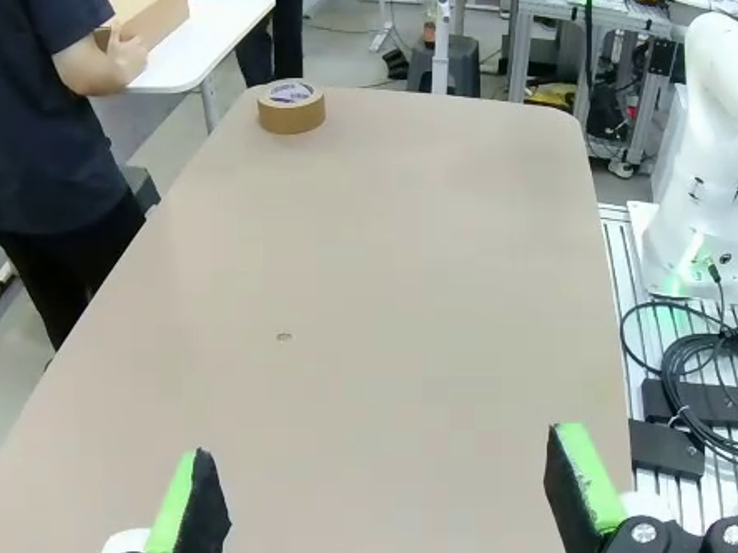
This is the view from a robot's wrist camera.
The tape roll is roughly 0.104 m across.
